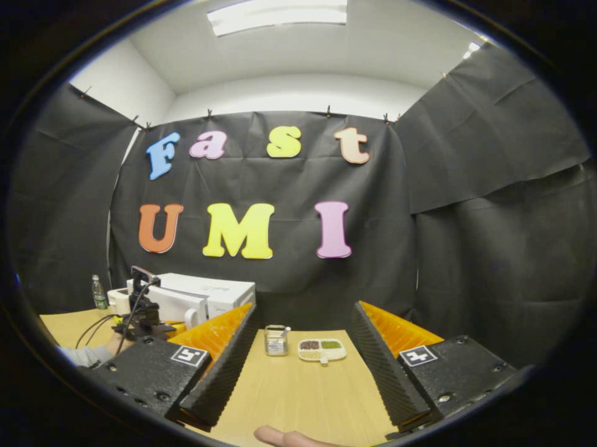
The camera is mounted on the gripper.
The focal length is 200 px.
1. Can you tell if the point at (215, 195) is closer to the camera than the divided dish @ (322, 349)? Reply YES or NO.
NO
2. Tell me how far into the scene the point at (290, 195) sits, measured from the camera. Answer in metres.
The point at (290, 195) sits about 0.998m away.
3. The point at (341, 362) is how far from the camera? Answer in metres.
Around 0.476m.
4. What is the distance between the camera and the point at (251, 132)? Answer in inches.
I'd estimate 42.2in.
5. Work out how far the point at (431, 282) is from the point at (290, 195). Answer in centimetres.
It's about 83.1cm.
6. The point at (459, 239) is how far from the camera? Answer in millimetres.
That's 581mm.
